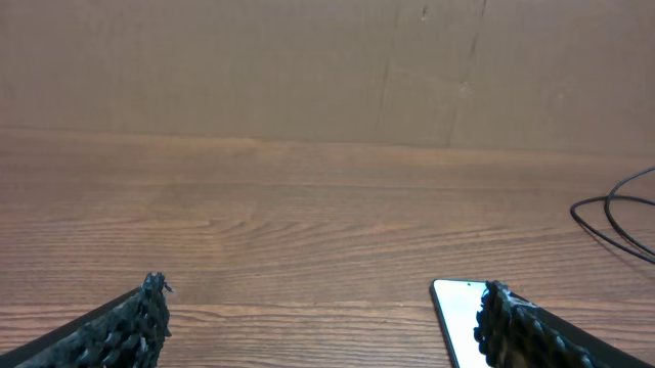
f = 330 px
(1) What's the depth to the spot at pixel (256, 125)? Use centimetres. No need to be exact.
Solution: 60 centimetres.
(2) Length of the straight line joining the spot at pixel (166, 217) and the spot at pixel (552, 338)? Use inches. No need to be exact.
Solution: 16 inches.
